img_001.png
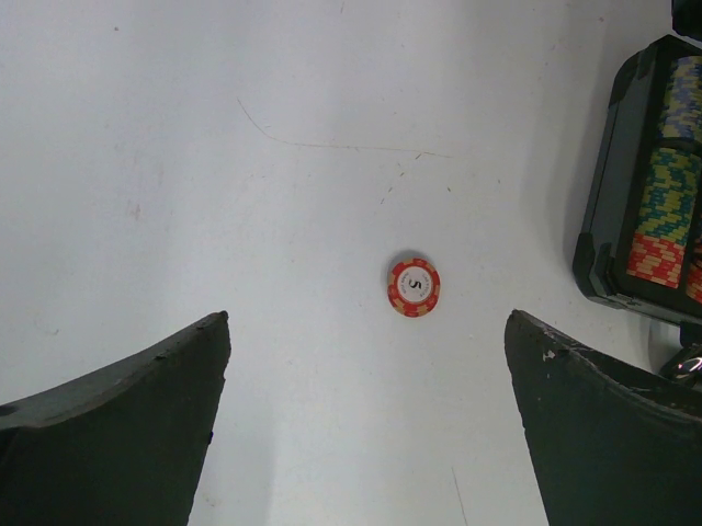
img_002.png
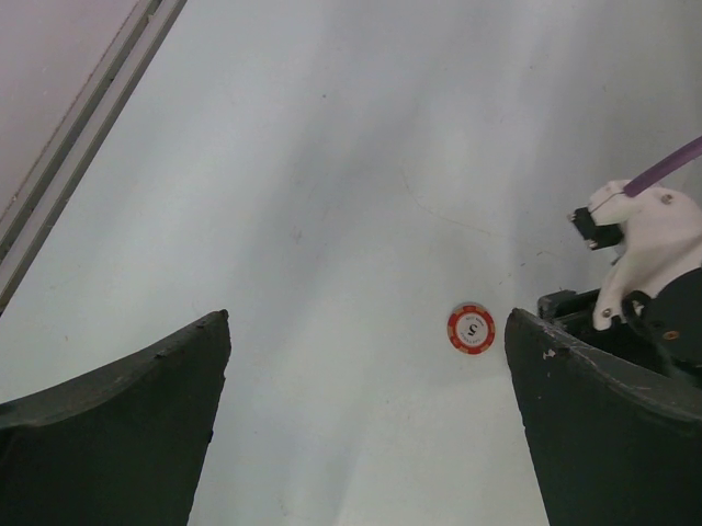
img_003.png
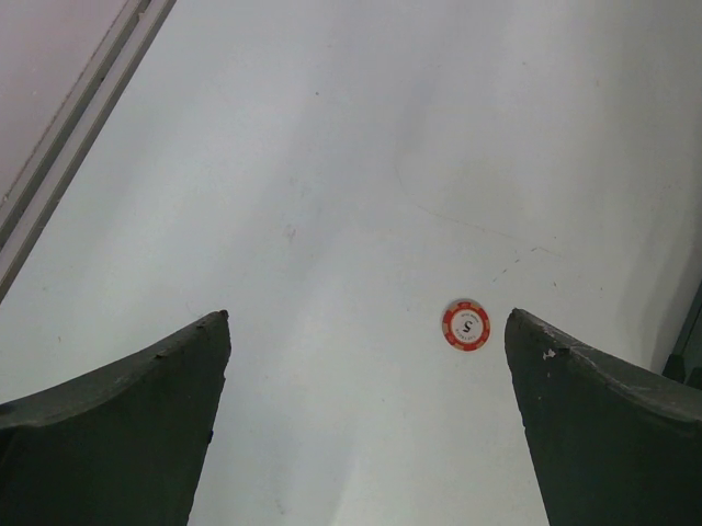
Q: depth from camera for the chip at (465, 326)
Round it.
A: 38 cm.
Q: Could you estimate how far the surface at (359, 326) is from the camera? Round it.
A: 37 cm.
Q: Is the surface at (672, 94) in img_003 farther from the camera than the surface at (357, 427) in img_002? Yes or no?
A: Yes.
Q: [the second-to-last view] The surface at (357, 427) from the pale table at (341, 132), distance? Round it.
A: 24 cm.
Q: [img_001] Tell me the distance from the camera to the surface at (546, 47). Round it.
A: 39 cm.
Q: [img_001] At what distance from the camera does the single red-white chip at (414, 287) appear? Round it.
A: 35 cm.
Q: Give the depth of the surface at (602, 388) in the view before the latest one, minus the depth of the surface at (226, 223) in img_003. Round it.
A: -29 cm.
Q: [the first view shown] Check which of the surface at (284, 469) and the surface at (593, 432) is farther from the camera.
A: The surface at (284, 469).
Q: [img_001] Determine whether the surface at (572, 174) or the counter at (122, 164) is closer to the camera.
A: The counter at (122, 164).
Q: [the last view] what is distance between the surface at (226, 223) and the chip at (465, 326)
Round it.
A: 21 cm.
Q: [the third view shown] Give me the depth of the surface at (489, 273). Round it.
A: 39 cm.
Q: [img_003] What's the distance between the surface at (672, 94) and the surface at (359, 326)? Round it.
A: 39 cm.
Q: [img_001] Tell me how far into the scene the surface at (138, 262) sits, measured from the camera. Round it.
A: 32 cm.
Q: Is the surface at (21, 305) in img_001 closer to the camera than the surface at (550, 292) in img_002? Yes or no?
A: Yes.
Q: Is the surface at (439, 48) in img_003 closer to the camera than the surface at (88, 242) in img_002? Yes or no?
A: No.
